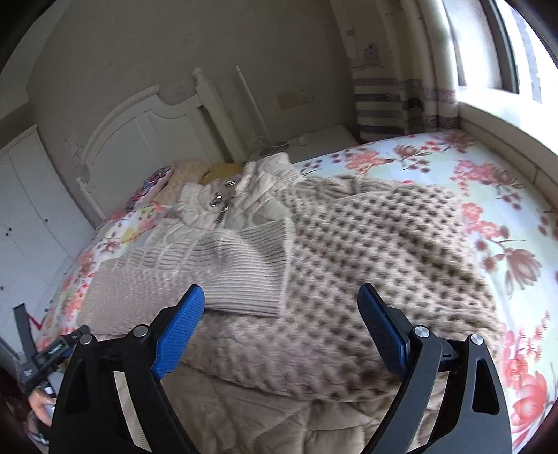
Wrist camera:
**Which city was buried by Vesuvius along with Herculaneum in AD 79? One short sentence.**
Pompeii was buried by the eruption of Vesuvius.

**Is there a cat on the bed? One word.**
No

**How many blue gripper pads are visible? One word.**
Two

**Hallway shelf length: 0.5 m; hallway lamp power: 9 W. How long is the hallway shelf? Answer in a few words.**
0.5 m long

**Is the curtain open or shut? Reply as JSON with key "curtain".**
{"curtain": "open"}

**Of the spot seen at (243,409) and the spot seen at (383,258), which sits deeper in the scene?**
spot seen at (383,258)

